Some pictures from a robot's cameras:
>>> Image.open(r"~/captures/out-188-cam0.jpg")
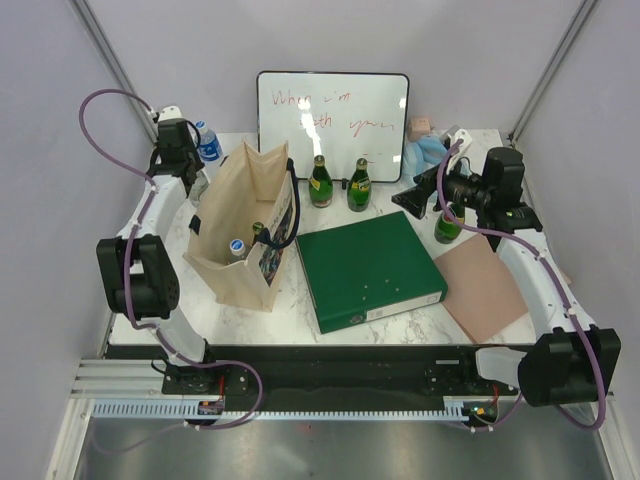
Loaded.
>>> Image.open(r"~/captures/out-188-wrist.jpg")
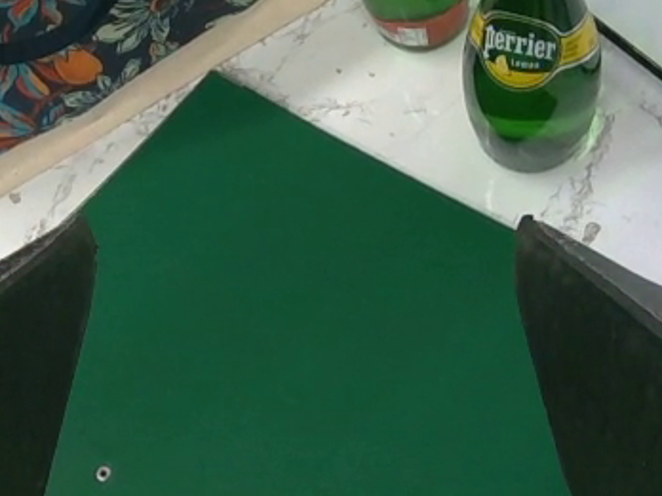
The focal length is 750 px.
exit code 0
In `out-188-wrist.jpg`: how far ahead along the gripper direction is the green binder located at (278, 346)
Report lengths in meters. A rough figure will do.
approx. 0.08 m
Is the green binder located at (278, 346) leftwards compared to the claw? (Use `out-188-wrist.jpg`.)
yes
